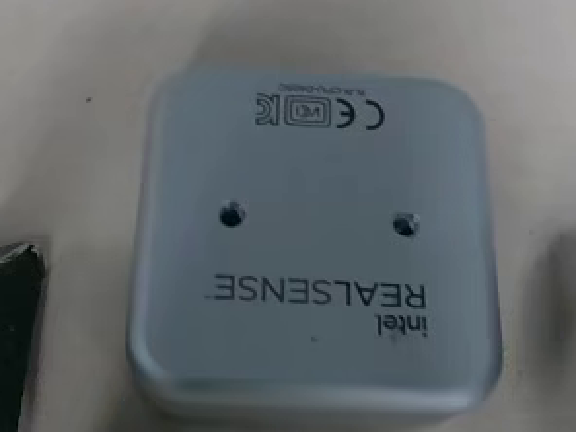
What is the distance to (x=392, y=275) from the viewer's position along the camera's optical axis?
0.286 ft

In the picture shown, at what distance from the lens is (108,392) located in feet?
0.325

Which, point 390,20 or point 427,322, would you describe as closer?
point 427,322

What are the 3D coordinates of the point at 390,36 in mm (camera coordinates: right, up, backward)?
(17, 30, -130)

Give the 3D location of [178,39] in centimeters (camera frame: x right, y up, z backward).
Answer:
(-1.8, 2.9, -12.6)

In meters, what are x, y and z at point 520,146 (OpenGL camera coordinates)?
(0.036, 0.011, -0.121)

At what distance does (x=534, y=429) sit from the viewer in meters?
0.101

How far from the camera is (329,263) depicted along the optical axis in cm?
8.7

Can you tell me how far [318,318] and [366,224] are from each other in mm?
13

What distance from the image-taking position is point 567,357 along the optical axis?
105 millimetres

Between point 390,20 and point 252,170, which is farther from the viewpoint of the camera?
point 390,20

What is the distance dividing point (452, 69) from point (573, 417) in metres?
0.057

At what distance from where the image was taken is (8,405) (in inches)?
3.13

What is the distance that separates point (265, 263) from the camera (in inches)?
3.38

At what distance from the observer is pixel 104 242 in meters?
0.109

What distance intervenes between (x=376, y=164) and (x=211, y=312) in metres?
0.027

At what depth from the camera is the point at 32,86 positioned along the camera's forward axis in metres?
0.119

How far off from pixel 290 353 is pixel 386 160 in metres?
0.027

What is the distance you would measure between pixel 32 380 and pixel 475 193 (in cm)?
6.1

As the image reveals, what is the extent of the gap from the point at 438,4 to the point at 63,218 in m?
0.073
